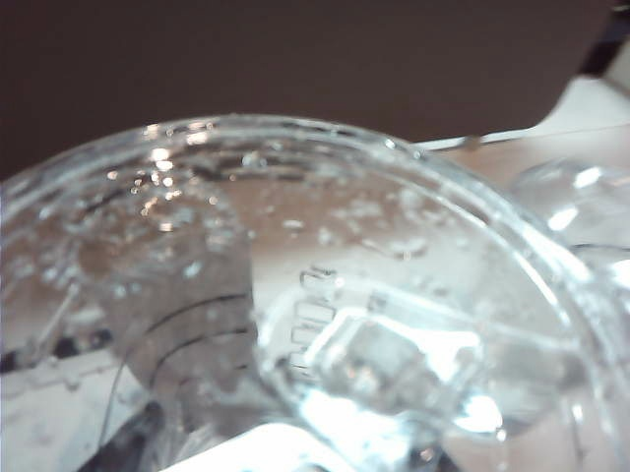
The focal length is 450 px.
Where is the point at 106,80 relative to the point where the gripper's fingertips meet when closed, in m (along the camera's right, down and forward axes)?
(-0.129, -0.138, 0.192)

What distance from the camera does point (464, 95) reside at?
43.1cm

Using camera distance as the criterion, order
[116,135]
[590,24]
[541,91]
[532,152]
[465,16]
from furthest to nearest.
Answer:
1. [532,152]
2. [541,91]
3. [590,24]
4. [465,16]
5. [116,135]

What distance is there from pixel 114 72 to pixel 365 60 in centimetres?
18.3

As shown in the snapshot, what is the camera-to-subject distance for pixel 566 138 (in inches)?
22.48

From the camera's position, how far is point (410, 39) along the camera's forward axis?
357mm

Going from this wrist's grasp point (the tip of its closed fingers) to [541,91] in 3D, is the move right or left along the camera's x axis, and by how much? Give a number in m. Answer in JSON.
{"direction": "right", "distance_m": 0.241}

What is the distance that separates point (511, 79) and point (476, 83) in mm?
44

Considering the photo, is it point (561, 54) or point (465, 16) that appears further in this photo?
point (561, 54)

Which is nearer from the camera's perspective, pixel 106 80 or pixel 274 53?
pixel 106 80

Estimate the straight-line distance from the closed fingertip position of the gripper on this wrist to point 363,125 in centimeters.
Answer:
34.6

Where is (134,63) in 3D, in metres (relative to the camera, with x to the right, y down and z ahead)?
(-0.120, -0.111, 0.286)

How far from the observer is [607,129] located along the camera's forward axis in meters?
0.612

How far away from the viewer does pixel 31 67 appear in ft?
0.865

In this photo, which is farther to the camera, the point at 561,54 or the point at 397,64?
the point at 561,54

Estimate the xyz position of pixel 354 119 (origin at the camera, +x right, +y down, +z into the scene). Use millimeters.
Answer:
(28, -105, 398)

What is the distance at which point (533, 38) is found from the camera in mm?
412

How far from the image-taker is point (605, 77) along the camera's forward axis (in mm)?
725

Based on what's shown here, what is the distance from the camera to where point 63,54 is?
266 mm

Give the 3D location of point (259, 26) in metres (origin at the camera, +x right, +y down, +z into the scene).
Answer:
(-0.043, -0.141, 0.300)

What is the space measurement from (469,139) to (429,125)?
0.082 meters

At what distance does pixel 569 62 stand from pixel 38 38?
466mm

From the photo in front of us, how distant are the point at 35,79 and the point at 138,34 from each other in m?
0.067

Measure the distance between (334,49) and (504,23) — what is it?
0.522ft

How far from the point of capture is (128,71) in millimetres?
288

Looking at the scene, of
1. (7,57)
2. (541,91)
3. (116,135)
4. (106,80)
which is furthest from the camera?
(541,91)
